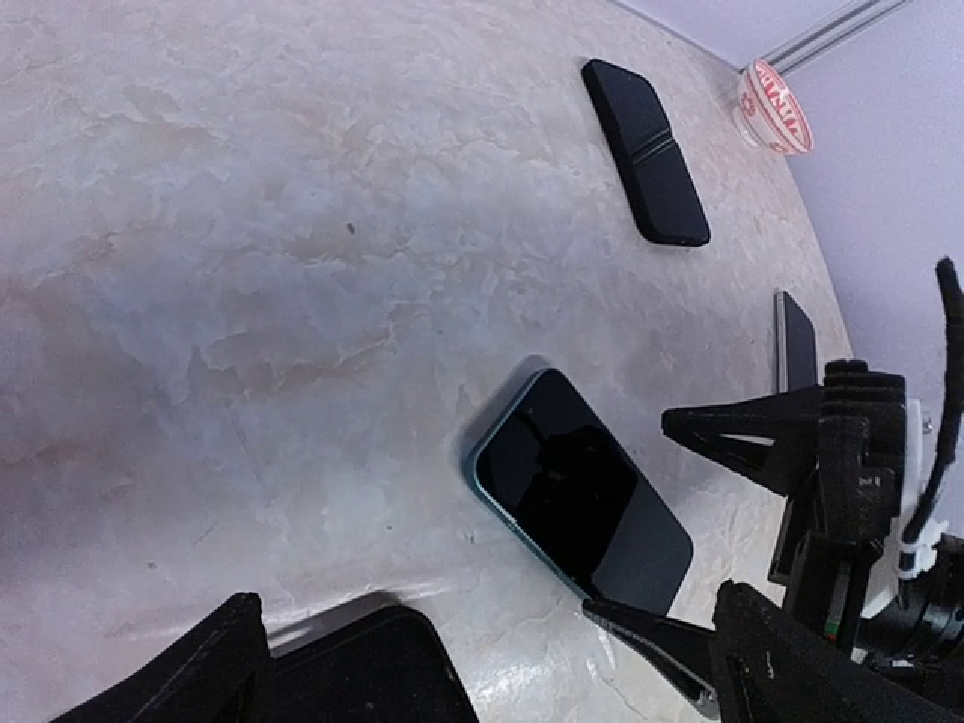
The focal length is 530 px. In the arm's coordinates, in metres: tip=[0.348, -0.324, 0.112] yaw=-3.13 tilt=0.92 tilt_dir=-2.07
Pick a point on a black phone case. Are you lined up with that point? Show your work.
Black phone case: at (651, 164)
Spot straight below the gripper: (334, 579)
Offset right in the image: about 0.196 m
Offset up in the image: about 0.253 m
Image right, in the arm's axes = (cos(yaw), sin(yaw)) = (cos(-3.13), sin(-3.13)) = (-1.000, -0.012)
Image up, in the arm's axes = (-sin(yaw), cos(yaw)) = (0.012, -1.000)
Move = offset right * image right + offset up * image up = 0.196 * (-1.000, -0.012) + 0.253 * (0.012, -1.000) = (-0.193, -0.255) m
New position = tip + move = (0.348, -0.324) + (-0.193, -0.255) = (0.155, -0.579) m
Length of the move = sqrt((-0.193)^2 + (-0.255)^2) = 0.320 m
Lined up (within 0.02 m)? 0.320 >= 0.02, so no
